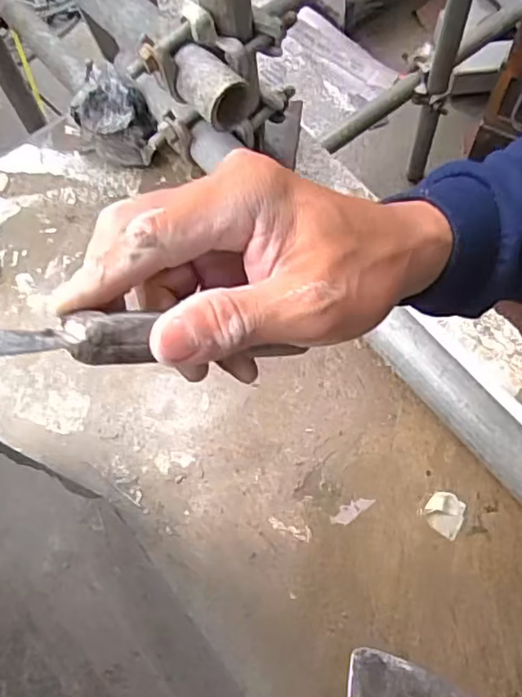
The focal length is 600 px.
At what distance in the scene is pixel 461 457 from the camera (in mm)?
575

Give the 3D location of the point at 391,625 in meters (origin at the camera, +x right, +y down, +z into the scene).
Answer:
(0.120, 0.253, 0.524)

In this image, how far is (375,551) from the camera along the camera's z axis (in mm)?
548

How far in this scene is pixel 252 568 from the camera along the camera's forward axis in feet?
1.79

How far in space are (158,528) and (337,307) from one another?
1.359 feet

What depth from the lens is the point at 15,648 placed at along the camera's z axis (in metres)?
0.21

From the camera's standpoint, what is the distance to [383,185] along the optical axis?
1739mm

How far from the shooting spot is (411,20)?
1.94m

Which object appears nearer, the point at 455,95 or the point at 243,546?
the point at 243,546

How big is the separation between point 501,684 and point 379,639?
0.11 metres

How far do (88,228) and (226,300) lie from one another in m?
0.56

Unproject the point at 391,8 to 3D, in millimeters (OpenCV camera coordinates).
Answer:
(414, -1050, 1930)

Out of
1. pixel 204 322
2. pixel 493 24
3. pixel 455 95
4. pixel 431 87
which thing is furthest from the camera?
pixel 455 95

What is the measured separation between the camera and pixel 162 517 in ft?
1.87

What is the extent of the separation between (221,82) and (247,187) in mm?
387

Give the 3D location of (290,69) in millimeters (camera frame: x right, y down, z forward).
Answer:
(96, -834, 1875)

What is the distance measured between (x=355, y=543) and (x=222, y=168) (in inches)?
16.80

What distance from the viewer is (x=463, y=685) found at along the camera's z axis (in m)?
0.50

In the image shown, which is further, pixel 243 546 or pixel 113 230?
pixel 243 546

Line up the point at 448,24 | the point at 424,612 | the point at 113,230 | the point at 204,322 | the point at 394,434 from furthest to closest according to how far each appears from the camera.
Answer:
the point at 448,24 > the point at 394,434 > the point at 424,612 > the point at 113,230 > the point at 204,322

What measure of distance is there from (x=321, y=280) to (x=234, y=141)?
0.48 m

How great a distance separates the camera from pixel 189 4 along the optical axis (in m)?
0.57

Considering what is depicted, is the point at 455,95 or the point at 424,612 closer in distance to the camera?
the point at 424,612
